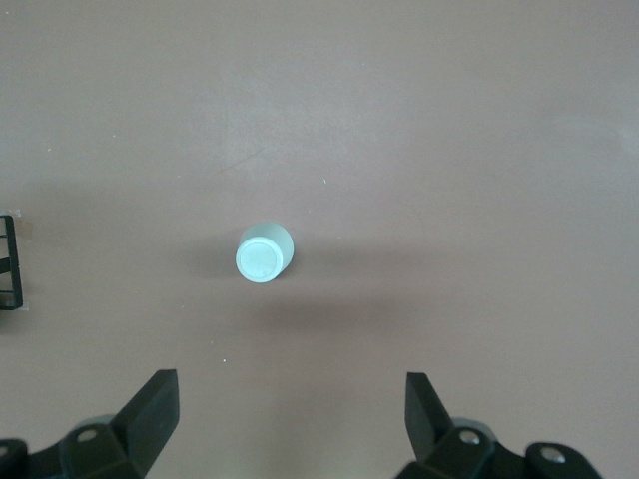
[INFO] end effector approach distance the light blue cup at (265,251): 30cm
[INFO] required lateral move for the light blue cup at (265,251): left
